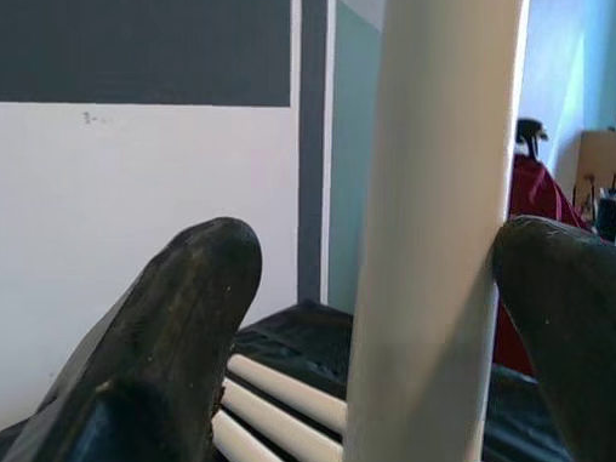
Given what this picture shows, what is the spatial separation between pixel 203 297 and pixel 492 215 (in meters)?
0.057

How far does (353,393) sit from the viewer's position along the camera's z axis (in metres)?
0.105

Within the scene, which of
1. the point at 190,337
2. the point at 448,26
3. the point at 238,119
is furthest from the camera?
the point at 238,119

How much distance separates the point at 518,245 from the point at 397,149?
29mm

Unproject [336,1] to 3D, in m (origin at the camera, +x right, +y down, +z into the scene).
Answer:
(0.056, -0.451, 0.946)

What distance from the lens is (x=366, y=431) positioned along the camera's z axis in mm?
100

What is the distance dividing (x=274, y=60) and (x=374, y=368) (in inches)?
32.65

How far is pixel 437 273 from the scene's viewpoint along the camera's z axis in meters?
0.093

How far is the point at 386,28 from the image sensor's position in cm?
10.1

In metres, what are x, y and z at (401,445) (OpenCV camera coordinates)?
(0.018, 0.041, 0.095)

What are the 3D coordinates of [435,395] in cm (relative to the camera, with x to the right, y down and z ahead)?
(2.4, 3.1, 9.4)

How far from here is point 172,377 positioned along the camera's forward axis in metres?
0.064

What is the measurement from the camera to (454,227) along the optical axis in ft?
0.305

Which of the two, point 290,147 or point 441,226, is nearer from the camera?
point 441,226

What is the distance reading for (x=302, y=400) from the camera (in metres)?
0.630

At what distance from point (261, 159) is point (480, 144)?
811 mm

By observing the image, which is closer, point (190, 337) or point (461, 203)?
point (190, 337)

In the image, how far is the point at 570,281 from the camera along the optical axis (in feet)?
0.234

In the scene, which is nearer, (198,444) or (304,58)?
(198,444)

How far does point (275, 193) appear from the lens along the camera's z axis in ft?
3.038

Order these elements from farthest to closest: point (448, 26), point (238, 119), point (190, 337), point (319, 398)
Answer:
point (238, 119) → point (319, 398) → point (448, 26) → point (190, 337)

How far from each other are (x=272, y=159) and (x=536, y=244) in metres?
0.841
